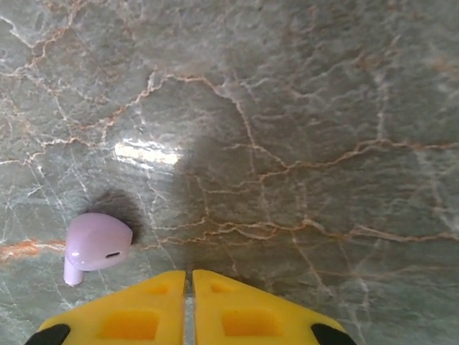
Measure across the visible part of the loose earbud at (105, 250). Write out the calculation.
Actual size ≈ 1.6 cm
Endpoints: (66, 247), (127, 253)
Apparent size = sqrt((127 - 66)^2 + (253 - 247)^2) = 61 px
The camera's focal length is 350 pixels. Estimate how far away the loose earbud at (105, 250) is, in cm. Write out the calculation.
Depth = focal length * actual size / apparent size = 350 * 1.6 / 61 = 9.2 cm
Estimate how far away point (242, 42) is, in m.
0.063
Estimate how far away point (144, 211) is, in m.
0.088
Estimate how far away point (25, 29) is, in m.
0.078
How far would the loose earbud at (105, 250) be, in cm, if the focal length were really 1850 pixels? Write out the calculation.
Depth = focal length * actual size / apparent size = 1850 * 1.6 / 61 = 48.5 cm
